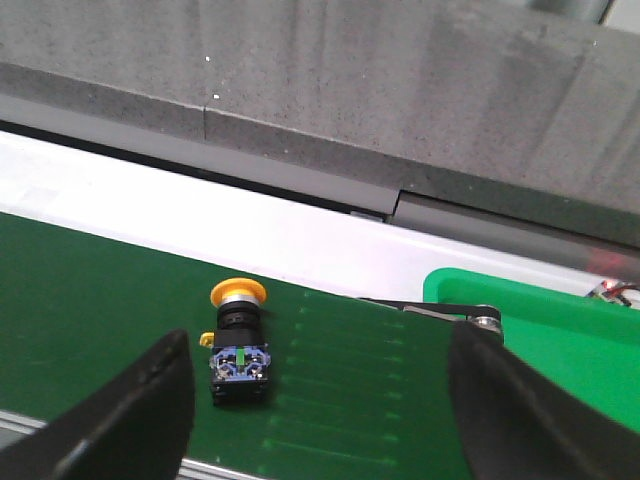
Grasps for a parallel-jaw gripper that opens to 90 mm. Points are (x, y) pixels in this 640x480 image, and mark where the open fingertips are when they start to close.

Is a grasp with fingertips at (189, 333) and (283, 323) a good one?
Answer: Yes

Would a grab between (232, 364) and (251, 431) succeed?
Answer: No

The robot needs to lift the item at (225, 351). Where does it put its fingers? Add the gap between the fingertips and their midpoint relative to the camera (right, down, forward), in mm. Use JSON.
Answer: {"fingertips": [[197, 342], [276, 342]], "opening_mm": 52, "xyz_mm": [-53, 76, 329]}

